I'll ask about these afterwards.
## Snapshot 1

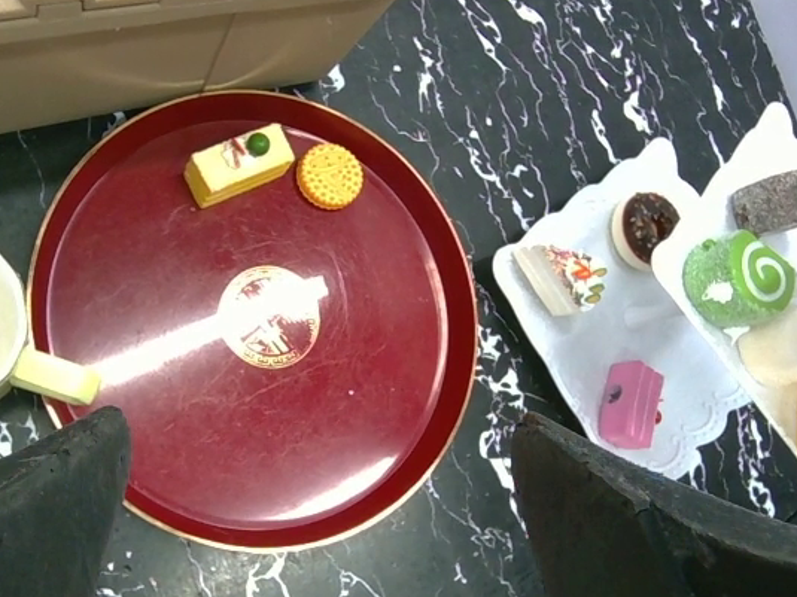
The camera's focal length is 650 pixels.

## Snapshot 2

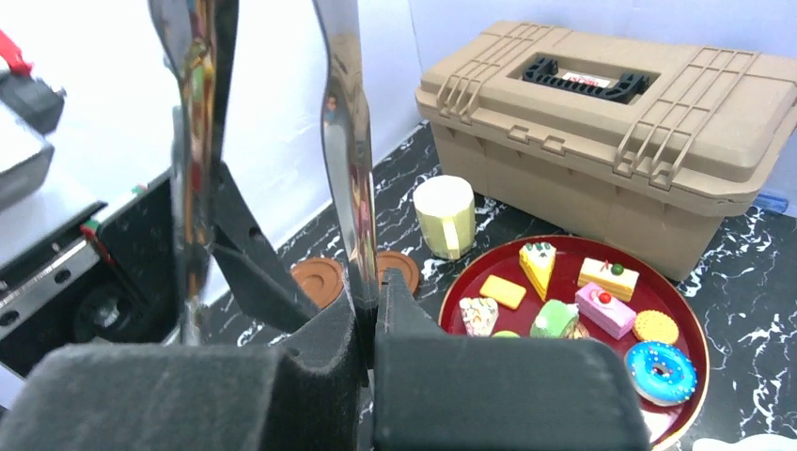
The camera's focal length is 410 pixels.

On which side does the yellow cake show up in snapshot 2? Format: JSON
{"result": "right"}
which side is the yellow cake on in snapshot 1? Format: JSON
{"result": "left"}
